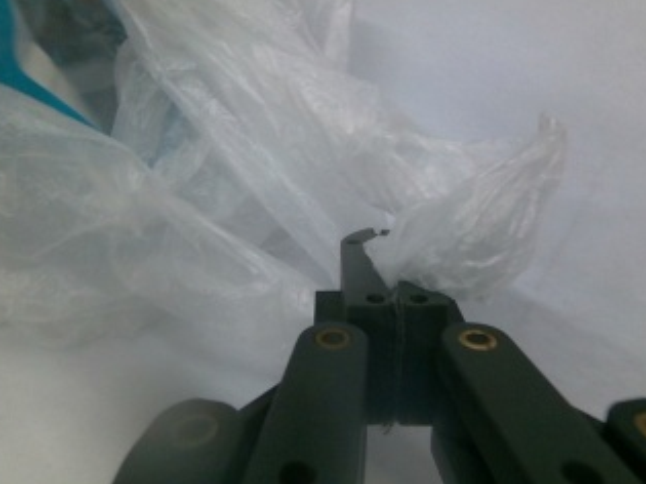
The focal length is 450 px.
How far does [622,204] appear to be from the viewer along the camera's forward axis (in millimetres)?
125

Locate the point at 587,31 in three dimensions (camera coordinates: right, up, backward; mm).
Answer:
(93, 74, -153)

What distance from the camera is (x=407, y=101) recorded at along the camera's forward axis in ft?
0.491

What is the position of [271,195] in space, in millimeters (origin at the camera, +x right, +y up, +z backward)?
(-15, 14, -136)

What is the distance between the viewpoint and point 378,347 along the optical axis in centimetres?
8.1

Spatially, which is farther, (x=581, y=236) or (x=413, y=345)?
(x=581, y=236)

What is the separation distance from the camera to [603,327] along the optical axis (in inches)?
4.44

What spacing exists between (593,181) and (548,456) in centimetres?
10.8

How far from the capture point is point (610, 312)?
114 millimetres

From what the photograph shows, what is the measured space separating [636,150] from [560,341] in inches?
2.61

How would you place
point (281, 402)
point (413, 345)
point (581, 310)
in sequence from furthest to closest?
point (581, 310), point (413, 345), point (281, 402)

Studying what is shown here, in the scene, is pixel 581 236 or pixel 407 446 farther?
pixel 581 236

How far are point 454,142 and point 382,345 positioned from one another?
2.77 inches

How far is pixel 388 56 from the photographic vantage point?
0.522 ft

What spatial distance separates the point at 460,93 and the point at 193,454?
0.449ft

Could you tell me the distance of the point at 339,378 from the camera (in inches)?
2.44

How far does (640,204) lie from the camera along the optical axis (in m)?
0.124

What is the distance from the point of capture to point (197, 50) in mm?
155

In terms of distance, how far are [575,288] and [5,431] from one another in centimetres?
16.2

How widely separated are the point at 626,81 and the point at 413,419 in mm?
135

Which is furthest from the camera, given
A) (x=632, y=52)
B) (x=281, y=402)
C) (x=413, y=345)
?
(x=632, y=52)

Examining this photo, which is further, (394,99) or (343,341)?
(394,99)

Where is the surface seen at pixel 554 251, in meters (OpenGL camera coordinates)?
(0.065, -0.003, -0.123)
